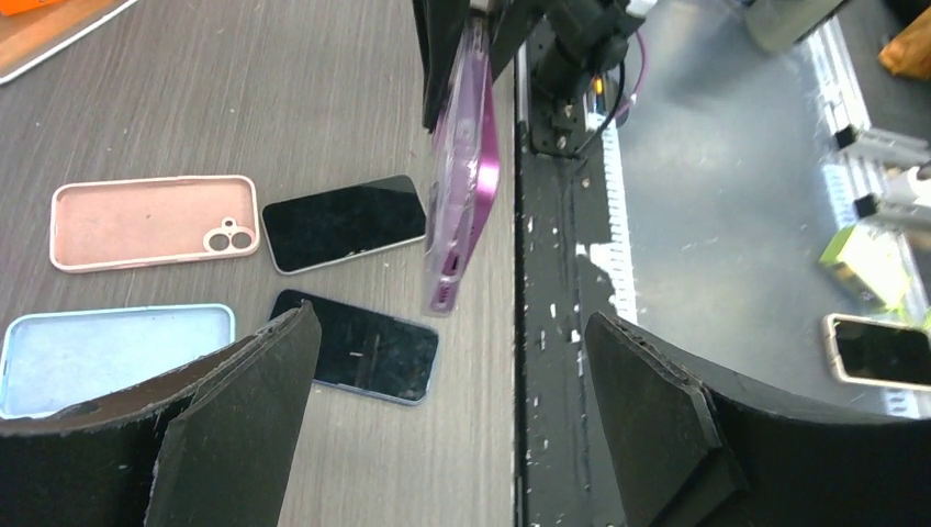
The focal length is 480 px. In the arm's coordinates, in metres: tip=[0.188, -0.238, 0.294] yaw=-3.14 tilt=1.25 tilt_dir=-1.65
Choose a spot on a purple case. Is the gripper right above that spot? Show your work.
Purple case: at (463, 191)
Where the gripper would land: (378, 401)
Offset right in the picture ≈ -0.002 m
Offset up in the picture ≈ 0.036 m
Picture right, in the arm's axes = (cos(yaw), sin(yaw)) = (cos(-3.14), sin(-3.14)) = (-1.000, -0.002)
Picture up, in the arm's axes = (-sin(yaw), cos(yaw)) = (0.002, -1.000)
Move = offset right · picture right + offset up · picture up = -0.002 · (-1.000, -0.002) + 0.036 · (0.002, -1.000) = (0.002, -0.036) m
Target = tip + move = (0.188, -0.238) + (0.002, -0.036) = (0.190, -0.274) m
Length of the move = √(0.002² + (-0.036)²) = 0.036 m
Lined up (within 0.02 m)? 0.036 ≥ 0.02, so no
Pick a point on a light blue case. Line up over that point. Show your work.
Light blue case: at (79, 354)
Where the gripper would land: (378, 401)
Offset right in the picture ≈ -0.227 m
Offset up in the picture ≈ 0.027 m
Picture right, in the arm's axes = (cos(yaw), sin(yaw)) = (cos(-3.14), sin(-3.14)) = (-1.000, -0.002)
Picture up, in the arm's axes = (-sin(yaw), cos(yaw)) = (0.002, -1.000)
Move = offset right · picture right + offset up · picture up = -0.227 · (-1.000, -0.002) + 0.027 · (0.002, -1.000) = (0.227, -0.027) m
Target = tip + move = (0.188, -0.238) + (0.227, -0.027) = (0.415, -0.265) m
Length of the move = √(0.227² + (-0.027)²) = 0.229 m
Lined up already (within 0.02 m)? 0.229 ≥ 0.02, so no
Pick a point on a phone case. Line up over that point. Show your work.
Phone case: at (163, 220)
Where the gripper would land: (378, 401)
Offset right in the picture ≈ -0.193 m
Offset up in the picture ≈ 0.143 m
Picture right, in the arm's axes = (cos(yaw), sin(yaw)) = (cos(-3.14), sin(-3.14)) = (-1.000, -0.002)
Picture up, in the arm's axes = (-sin(yaw), cos(yaw)) = (0.002, -1.000)
Move = offset right · picture right + offset up · picture up = -0.193 · (-1.000, -0.002) + 0.143 · (0.002, -1.000) = (0.193, -0.143) m
Target = tip + move = (0.188, -0.238) + (0.193, -0.143) = (0.381, -0.381) m
Length of the move = √(0.193² + (-0.143)²) = 0.240 m
Lined up already (within 0.02 m)? 0.240 ≥ 0.02, so no
